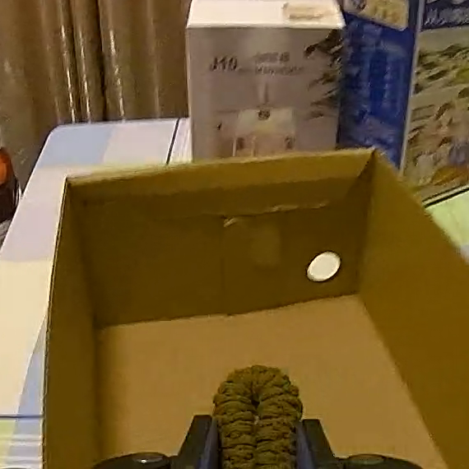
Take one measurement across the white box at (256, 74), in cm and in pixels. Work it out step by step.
Actual size ≈ 13.3 cm
Edges: (187, 74), (340, 74)
Size in pixels = 340 − 187 = 153 px
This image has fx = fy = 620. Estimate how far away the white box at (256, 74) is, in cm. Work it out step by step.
Depth = focal length × actual size ÷ size in pixels = 620 × 13.3 ÷ 153 = 53.9 cm
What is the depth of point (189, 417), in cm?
39.1
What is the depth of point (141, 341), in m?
0.442
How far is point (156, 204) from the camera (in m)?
0.400
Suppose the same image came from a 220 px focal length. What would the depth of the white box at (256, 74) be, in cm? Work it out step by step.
Depth = focal length × actual size ÷ size in pixels = 220 × 13.3 ÷ 153 = 19.1 cm
